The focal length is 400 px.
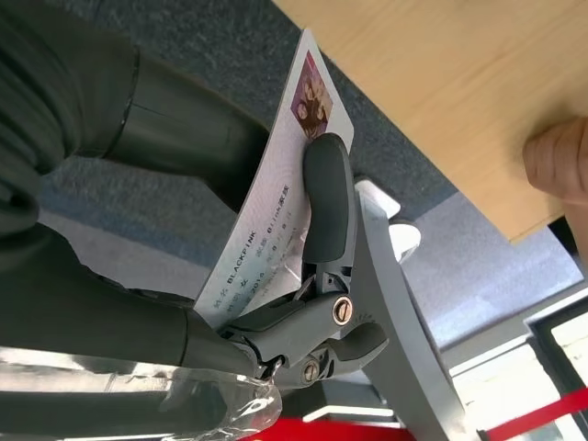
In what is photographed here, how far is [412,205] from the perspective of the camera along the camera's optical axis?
5.163 ft

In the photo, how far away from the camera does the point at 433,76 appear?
0.973 ft

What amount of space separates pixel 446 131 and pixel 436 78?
0.059 meters

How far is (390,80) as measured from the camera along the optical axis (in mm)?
292

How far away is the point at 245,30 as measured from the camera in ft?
3.053

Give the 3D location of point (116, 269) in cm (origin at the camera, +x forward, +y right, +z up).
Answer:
(153.2, -67.4, -18.7)

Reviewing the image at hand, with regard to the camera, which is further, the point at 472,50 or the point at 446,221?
the point at 446,221

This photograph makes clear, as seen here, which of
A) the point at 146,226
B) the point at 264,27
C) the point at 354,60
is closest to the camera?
the point at 354,60

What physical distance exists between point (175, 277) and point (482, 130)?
1474 mm

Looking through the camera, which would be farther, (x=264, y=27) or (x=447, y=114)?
(x=264, y=27)

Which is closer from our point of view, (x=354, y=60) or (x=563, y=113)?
(x=354, y=60)

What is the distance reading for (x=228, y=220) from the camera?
1446 mm

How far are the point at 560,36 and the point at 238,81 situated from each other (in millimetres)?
850

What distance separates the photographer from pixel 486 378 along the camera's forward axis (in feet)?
9.680

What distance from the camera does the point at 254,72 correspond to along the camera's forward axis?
3.359 feet

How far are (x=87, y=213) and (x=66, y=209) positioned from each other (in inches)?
2.34

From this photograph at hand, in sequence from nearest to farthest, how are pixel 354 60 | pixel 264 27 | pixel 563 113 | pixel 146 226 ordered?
pixel 354 60, pixel 563 113, pixel 264 27, pixel 146 226

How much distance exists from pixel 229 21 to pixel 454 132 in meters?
0.735

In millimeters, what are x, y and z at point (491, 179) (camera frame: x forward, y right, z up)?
(406, 209, 43)

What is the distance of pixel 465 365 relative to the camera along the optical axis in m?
3.027

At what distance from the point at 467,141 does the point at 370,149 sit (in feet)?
3.188

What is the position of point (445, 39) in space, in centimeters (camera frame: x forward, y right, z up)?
(27.6, 10.7, 12.9)

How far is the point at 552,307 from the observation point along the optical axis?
2756 millimetres
